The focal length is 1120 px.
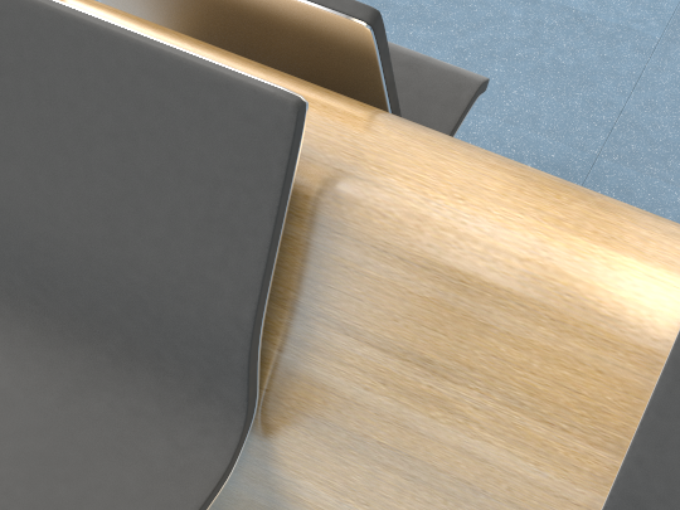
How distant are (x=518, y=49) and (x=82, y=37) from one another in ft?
5.29

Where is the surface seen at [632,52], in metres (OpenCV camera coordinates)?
(0.73, -0.51, 2.76)

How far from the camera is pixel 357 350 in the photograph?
1436 mm

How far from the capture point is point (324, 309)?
143 centimetres

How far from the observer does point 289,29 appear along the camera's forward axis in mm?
1482

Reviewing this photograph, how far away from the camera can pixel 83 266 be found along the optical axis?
1483mm

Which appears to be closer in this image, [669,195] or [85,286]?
[85,286]

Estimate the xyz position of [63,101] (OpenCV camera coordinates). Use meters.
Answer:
(-0.34, -0.19, 1.39)

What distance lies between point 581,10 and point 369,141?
5.50 ft

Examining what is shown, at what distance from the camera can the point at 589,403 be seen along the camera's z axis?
132 cm

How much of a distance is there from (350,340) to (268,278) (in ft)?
0.46

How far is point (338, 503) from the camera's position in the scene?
156 centimetres

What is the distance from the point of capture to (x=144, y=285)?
4.76 feet

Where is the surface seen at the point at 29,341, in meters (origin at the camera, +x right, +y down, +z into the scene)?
(-0.45, 0.13, 1.62)

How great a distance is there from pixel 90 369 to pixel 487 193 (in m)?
0.64

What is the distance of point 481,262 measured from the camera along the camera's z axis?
131cm

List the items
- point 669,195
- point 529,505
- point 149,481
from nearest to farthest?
point 529,505 → point 149,481 → point 669,195

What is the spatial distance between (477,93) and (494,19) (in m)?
0.86

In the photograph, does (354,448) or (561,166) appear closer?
(354,448)

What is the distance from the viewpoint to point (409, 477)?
1485mm

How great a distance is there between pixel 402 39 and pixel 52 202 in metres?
1.48

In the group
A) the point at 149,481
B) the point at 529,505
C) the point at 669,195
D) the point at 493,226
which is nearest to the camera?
the point at 493,226
